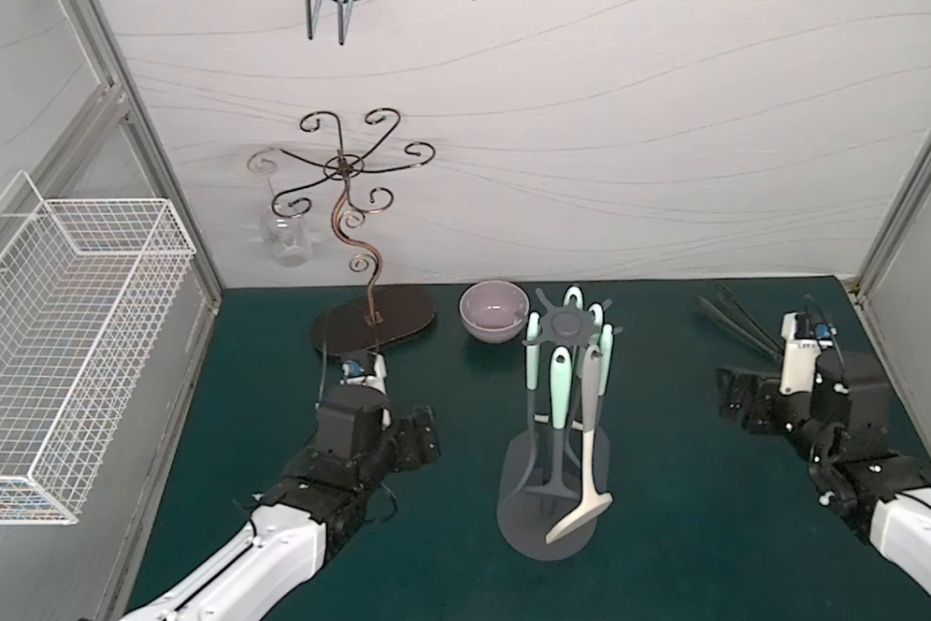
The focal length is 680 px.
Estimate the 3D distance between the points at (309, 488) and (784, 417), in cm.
49.8
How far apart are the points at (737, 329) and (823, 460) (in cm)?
56.4
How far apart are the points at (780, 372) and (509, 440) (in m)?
0.348
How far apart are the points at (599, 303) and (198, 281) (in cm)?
86.1
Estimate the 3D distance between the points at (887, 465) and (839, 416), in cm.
5.8
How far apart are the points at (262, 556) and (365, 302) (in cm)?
65.0
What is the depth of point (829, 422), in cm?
64.4
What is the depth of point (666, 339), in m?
1.193
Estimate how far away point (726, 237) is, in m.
1.183
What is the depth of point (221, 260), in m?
1.220
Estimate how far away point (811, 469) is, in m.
0.652
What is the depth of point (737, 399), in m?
0.781
